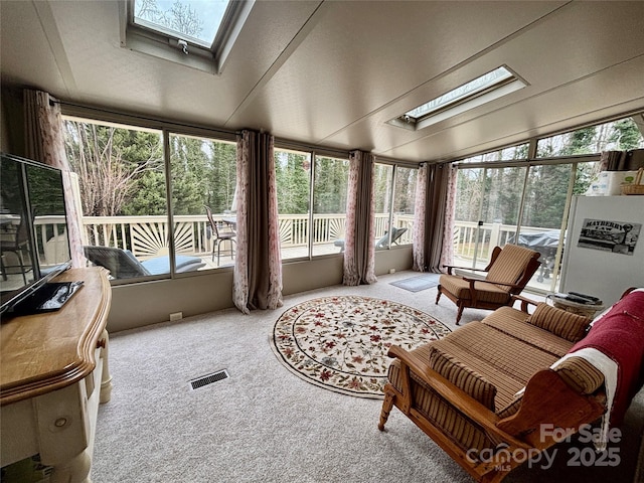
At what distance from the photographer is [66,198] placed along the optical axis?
2.02 metres

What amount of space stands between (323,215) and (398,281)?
1.83 meters

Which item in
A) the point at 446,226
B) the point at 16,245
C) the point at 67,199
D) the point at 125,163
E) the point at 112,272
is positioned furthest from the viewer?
the point at 446,226

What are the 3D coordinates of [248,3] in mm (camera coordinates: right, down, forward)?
(-376, -1211, 1298)

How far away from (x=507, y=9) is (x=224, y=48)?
62.9 inches

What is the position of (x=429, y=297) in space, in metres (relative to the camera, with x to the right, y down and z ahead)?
(1.59, 0.83, 3.78)

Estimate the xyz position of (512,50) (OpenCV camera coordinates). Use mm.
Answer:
(1237, -1237, 1655)

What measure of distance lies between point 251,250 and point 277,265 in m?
0.39

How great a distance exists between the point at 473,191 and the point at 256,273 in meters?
4.24

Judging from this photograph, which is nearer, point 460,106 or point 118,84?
point 118,84

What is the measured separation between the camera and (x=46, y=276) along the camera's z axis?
1.22m

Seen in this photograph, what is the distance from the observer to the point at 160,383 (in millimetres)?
1880

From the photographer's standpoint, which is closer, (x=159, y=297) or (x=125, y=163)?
(x=159, y=297)

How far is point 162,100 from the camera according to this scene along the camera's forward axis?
215 cm

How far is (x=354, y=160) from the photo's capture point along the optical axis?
3936mm

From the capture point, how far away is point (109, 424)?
154 cm

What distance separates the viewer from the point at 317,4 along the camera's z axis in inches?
49.6

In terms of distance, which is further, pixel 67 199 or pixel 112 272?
pixel 112 272

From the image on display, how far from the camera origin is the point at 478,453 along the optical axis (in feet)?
3.62

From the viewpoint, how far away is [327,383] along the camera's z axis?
76.9 inches

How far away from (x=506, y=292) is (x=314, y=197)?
9.08ft

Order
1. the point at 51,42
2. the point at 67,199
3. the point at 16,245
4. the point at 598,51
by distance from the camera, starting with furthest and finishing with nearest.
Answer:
the point at 67,199
the point at 598,51
the point at 51,42
the point at 16,245

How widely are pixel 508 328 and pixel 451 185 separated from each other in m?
3.44
